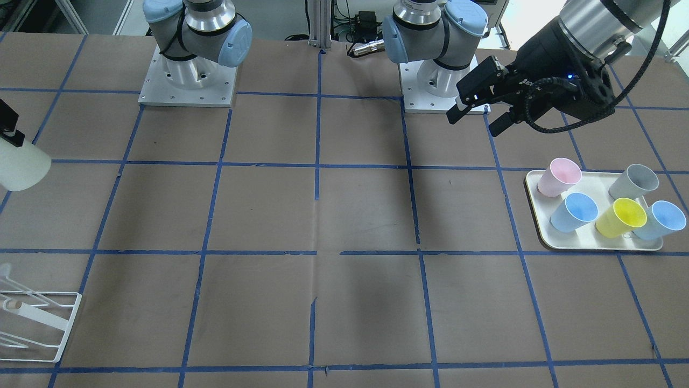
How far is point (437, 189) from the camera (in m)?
0.946
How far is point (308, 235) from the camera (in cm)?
87.0
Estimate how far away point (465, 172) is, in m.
0.984
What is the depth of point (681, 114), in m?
1.116
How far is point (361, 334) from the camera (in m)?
0.768
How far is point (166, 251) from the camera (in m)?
0.834
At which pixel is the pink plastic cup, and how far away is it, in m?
(563, 173), 0.936 m
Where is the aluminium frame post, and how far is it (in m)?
(319, 11), 1.093 m
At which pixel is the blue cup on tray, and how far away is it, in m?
(577, 209), 0.896 m
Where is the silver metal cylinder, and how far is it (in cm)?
(375, 46), 117.7 cm
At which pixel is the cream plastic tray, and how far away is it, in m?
(598, 185), 0.973 m
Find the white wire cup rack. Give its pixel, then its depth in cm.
(33, 325), 74.0 cm
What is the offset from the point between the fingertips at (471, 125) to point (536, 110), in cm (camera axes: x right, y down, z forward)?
8.7, -1.7, -2.4
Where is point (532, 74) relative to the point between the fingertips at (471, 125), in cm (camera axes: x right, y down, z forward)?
3.7, -4.0, -11.3
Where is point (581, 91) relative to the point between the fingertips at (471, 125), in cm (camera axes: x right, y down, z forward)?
6.1, -0.3, -16.8
